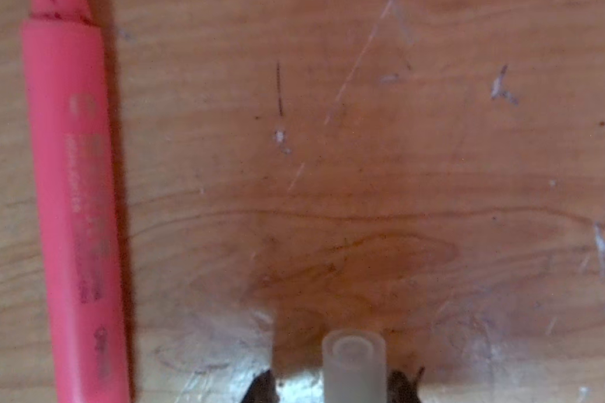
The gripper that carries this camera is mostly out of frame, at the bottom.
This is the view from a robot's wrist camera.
Aligning the claw with the pink pen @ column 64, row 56 in the gripper frame takes 5.5 cm left and 7.0 cm up.
For the fingertips to be even with the pink pen, the arm must advance 2.3 cm.
